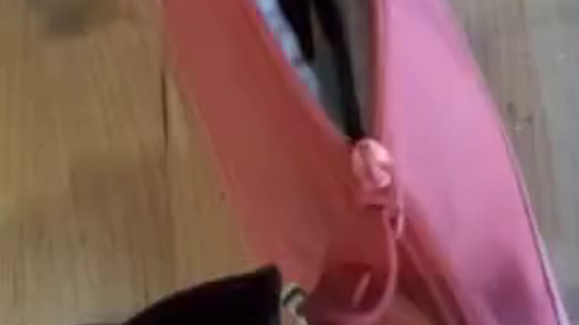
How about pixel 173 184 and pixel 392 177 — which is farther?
pixel 173 184

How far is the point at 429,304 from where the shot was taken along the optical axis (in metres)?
0.194

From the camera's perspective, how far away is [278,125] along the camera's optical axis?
20.2 cm

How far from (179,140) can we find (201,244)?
0.132 ft

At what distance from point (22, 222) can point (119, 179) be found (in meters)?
0.040

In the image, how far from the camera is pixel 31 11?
0.315 meters

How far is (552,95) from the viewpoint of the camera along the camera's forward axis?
28.6cm

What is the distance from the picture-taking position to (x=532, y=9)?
0.972ft

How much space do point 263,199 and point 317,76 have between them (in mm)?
36

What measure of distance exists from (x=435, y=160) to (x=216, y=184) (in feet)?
0.362

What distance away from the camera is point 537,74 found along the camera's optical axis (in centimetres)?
28.9

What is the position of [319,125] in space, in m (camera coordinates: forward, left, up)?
(0.192, -0.007, 0.009)

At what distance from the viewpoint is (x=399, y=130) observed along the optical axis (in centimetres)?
19.2

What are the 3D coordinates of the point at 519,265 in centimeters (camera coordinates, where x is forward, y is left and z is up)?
(20.7, -6.1, -2.8)

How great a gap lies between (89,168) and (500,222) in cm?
15.7

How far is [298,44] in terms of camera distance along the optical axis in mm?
202

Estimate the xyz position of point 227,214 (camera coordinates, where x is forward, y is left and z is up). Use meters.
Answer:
(0.285, 0.023, -0.019)

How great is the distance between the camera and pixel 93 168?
29.5 centimetres

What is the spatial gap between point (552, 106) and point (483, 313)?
112 millimetres
